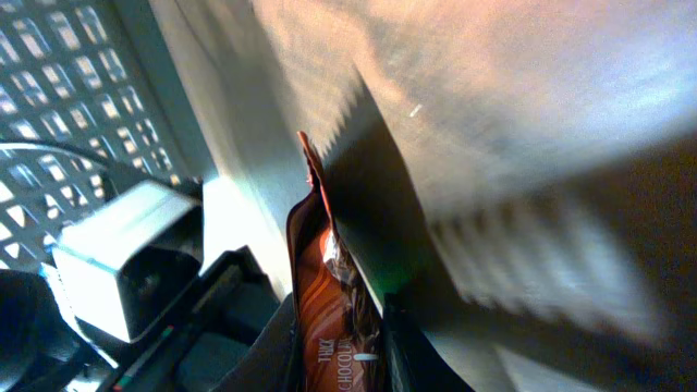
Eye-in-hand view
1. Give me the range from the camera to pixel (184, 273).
approx. 14.4 cm
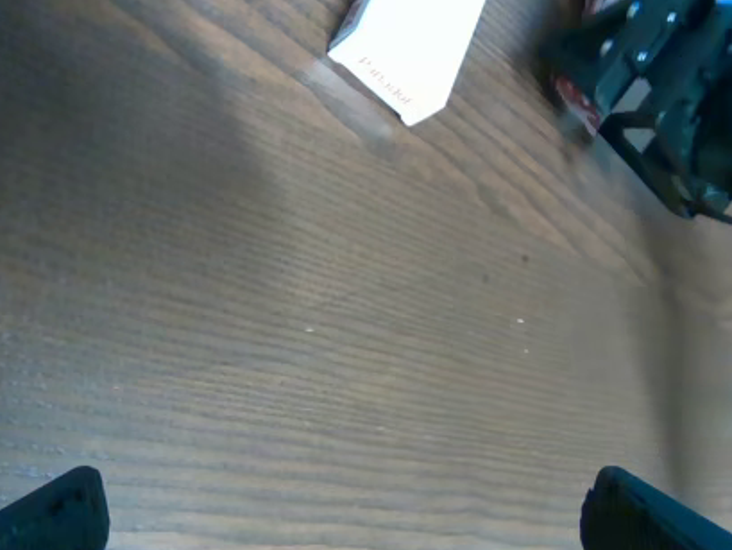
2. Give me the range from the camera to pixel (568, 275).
approx. 36.7 cm
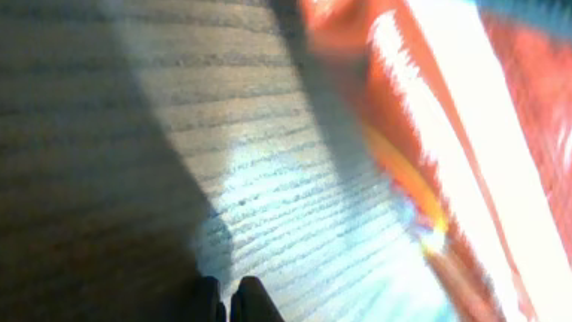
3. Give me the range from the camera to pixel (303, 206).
approx. 12.1 cm
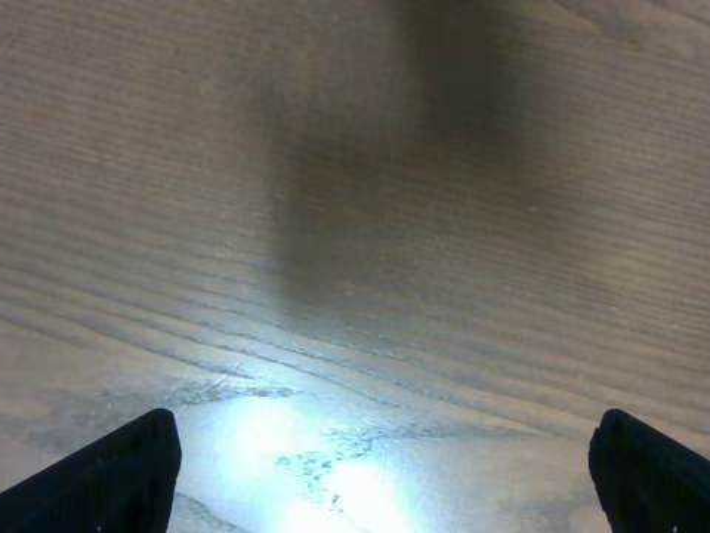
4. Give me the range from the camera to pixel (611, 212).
approx. 21.0 cm
